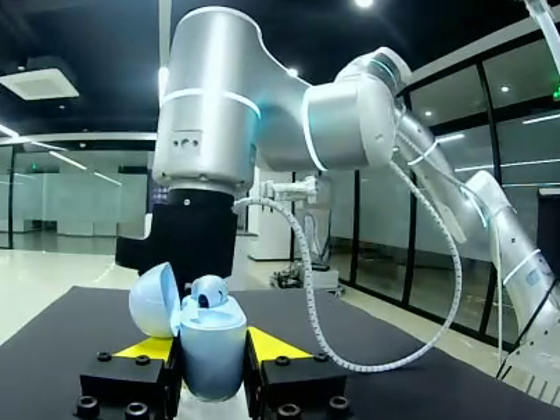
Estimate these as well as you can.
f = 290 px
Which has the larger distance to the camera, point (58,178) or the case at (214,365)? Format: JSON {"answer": "point (58,178)"}
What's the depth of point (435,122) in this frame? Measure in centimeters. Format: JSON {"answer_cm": 268.7}
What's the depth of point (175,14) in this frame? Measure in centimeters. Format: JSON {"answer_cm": 198.2}
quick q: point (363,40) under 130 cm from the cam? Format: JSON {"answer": false}
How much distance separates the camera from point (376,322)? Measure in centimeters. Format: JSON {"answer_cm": 55.5}
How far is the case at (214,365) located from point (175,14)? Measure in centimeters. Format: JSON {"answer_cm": 269.4}
